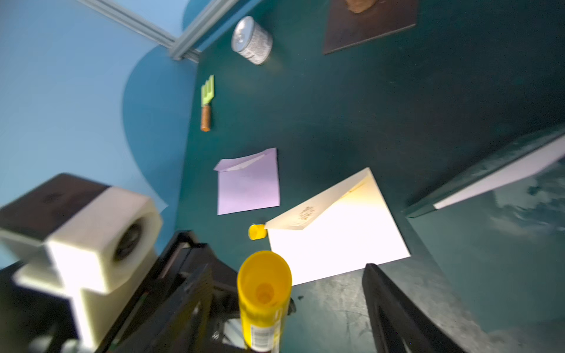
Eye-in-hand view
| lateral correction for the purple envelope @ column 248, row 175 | Left: 3.4 inches. |
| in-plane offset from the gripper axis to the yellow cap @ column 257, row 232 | Left: 2.2 inches, down: 7.6 inches. |
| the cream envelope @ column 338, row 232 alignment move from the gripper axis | Right: 3.0 inches, down: 5.0 inches. |
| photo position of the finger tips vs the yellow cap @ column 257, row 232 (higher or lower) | Lower. |
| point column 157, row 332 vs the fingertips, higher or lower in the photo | Lower. |
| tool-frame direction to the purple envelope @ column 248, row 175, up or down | Down. |
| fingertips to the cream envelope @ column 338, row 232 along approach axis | 6.3 inches. |
